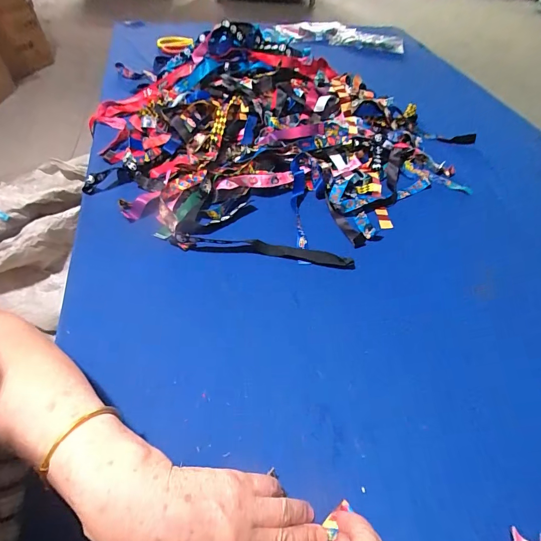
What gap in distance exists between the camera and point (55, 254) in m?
1.130

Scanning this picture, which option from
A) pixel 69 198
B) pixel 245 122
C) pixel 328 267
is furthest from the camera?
pixel 69 198

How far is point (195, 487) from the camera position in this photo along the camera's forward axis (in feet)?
0.798

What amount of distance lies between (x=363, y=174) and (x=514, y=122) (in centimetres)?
39.6

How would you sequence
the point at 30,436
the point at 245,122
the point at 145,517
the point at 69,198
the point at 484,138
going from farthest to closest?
1. the point at 69,198
2. the point at 484,138
3. the point at 245,122
4. the point at 30,436
5. the point at 145,517

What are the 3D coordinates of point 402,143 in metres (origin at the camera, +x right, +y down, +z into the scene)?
(0.266, -0.257, 0.694)

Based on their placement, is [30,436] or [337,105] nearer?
[30,436]

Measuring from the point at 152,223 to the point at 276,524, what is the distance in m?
0.412

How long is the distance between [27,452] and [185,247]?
0.979 ft

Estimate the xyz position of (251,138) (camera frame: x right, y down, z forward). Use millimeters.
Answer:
(-36, -248, 648)

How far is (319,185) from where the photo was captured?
59.5 cm

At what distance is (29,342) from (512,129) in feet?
3.050

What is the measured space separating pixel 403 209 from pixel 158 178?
0.422 metres

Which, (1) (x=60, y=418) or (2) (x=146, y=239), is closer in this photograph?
(1) (x=60, y=418)

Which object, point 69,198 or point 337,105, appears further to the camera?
point 69,198

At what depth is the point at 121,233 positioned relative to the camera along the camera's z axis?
1.700 feet

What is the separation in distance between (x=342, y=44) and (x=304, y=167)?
77.2 centimetres

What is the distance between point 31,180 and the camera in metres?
1.402

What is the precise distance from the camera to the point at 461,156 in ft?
2.397

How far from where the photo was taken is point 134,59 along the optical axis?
966 millimetres

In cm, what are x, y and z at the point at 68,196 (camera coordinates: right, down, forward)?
(-74.5, -27.2, 127.1)

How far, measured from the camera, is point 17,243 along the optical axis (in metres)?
1.025

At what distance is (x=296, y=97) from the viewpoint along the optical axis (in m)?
0.671
